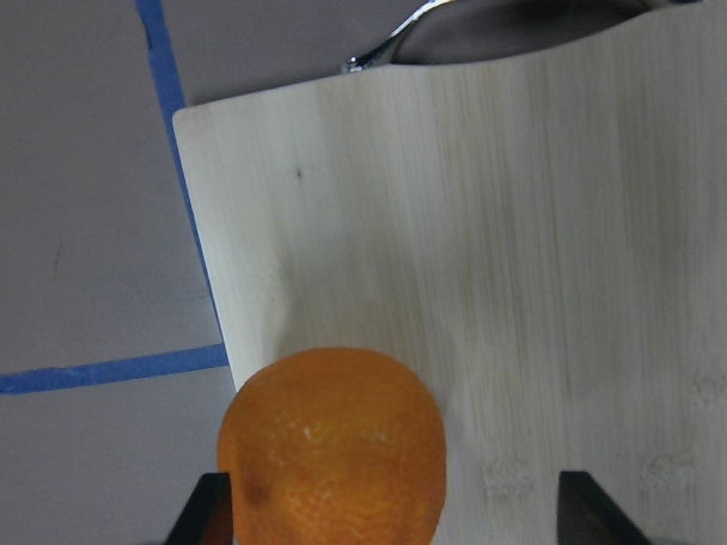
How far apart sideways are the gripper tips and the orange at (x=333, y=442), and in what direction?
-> Left 1.6 cm.
